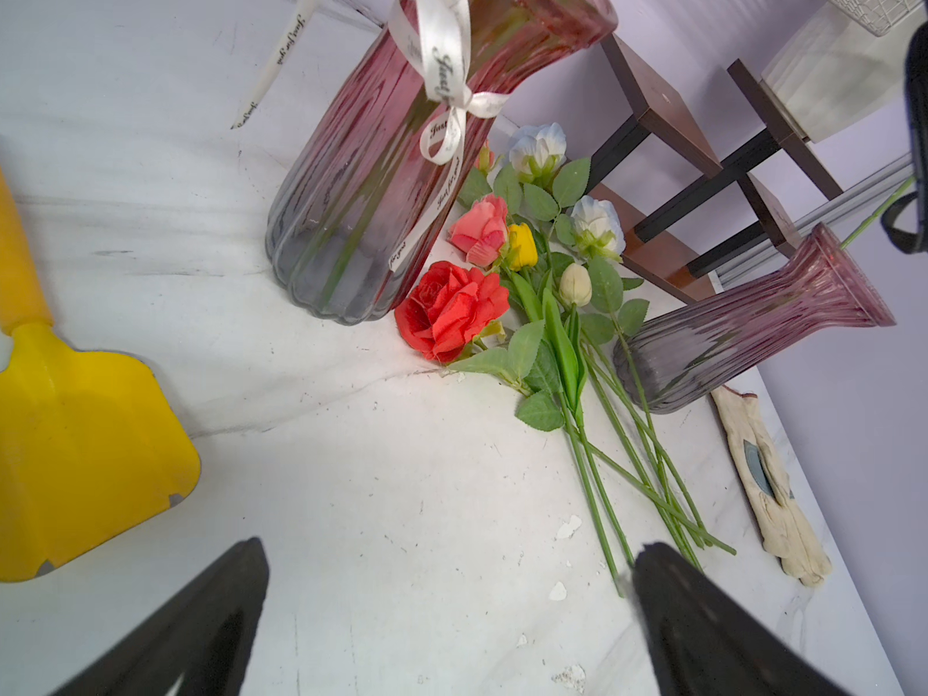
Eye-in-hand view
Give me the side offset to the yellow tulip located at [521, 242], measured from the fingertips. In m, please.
0.065m right, roughly.
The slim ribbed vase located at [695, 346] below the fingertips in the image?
No.
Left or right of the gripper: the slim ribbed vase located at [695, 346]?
I'm going with right.
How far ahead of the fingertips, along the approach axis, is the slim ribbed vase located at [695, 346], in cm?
Approx. 29.3cm.
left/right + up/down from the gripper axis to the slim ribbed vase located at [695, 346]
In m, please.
It's 0.245m right and 0.095m down.
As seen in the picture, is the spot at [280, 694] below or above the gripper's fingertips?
The spot at [280, 694] appears below the gripper's fingertips in the picture.
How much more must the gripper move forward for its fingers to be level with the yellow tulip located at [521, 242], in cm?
The yellow tulip located at [521, 242] is 33.0cm ahead.
